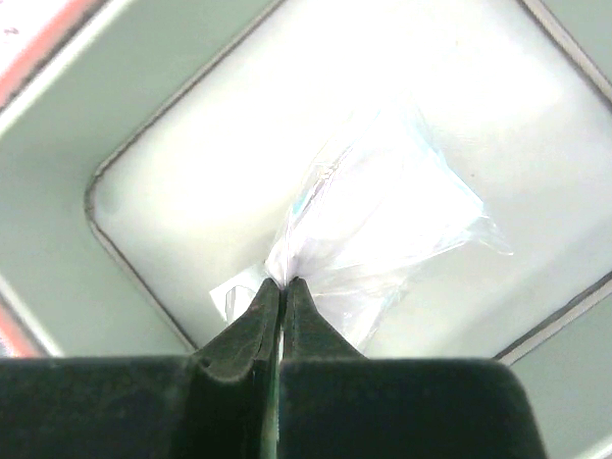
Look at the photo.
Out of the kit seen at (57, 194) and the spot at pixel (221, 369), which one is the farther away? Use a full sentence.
As for the kit seen at (57, 194) and the spot at pixel (221, 369), the farther away is the kit seen at (57, 194).

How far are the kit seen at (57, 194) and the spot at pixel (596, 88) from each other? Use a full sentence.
Measured in 3D, the distance from the kit seen at (57, 194) to the spot at pixel (596, 88) is 25.7 cm.

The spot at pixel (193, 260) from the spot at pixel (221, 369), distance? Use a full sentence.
Taking depth into account, the spot at pixel (193, 260) and the spot at pixel (221, 369) are 15.5 cm apart.

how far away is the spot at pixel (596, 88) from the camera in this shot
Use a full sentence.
The spot at pixel (596, 88) is at a depth of 18.4 cm.

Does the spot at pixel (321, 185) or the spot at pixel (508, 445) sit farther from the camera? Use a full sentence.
Comparing the spot at pixel (321, 185) with the spot at pixel (508, 445), the object at greater depth is the spot at pixel (321, 185).

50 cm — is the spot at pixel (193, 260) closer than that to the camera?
Yes

